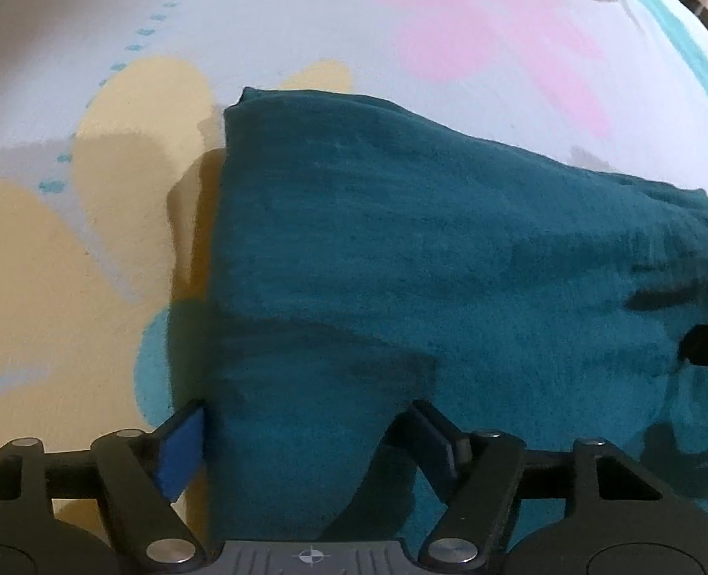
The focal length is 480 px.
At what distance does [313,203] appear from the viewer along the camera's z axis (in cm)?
15.5

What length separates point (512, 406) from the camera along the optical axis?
161 millimetres

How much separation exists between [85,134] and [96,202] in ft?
0.142

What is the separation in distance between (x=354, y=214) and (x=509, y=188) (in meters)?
0.065

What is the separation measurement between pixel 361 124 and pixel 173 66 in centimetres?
12.4

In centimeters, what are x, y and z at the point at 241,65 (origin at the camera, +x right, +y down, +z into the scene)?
(-5.7, -11.7, 23.1)

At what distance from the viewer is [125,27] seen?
0.232 meters

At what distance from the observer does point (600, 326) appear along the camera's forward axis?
7.16 inches

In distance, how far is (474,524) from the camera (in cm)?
6.8

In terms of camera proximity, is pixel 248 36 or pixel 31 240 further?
pixel 248 36

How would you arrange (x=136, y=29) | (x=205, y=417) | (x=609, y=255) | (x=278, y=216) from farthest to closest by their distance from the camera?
1. (x=136, y=29)
2. (x=609, y=255)
3. (x=278, y=216)
4. (x=205, y=417)

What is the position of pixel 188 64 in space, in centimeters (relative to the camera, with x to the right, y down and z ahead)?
(-8.4, -11.7, 22.4)

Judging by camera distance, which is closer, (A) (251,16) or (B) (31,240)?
(B) (31,240)

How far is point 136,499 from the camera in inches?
2.77

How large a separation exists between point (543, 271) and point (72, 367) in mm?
171

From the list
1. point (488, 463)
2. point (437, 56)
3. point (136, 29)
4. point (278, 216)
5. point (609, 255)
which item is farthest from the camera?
point (437, 56)

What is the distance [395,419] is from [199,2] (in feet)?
0.889

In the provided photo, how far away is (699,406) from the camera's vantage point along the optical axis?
7.59 inches

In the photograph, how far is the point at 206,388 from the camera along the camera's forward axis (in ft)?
0.444

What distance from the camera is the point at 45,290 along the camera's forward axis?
150 mm

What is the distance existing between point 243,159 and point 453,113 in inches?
5.39

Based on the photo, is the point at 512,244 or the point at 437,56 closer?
the point at 512,244

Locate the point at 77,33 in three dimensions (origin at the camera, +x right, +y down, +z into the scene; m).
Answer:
(-0.159, -0.153, 0.223)
